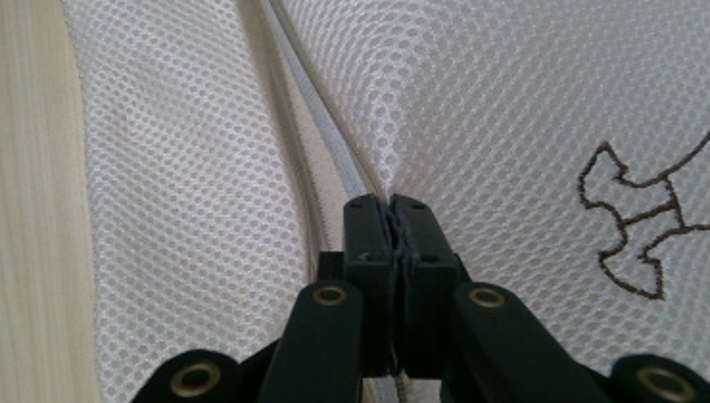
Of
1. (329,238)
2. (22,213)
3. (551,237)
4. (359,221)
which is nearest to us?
(359,221)

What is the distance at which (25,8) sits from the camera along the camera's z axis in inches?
7.57

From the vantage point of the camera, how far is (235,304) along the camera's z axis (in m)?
0.131

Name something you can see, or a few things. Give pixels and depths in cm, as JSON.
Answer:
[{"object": "zipper", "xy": [323, 127], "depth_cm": 14.9}]

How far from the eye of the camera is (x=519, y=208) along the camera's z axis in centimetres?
11.9

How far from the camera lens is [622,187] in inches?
4.70

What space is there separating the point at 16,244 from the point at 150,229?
65 millimetres

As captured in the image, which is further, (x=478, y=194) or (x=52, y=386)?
(x=52, y=386)

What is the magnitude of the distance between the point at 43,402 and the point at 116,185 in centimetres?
8.1

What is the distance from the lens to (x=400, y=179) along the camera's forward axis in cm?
12.3

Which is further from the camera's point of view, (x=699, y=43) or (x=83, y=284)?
(x=83, y=284)

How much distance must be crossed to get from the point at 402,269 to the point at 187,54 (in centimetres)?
13.6

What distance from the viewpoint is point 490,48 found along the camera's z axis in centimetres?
12.7

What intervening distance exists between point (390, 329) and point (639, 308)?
0.073 m

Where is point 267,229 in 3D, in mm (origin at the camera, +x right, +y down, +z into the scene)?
(-30, 9, 141)

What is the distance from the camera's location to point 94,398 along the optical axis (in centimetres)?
14.4

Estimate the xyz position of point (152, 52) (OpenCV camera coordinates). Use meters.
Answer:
(-0.083, -0.061, 0.166)

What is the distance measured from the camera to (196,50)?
0.167m
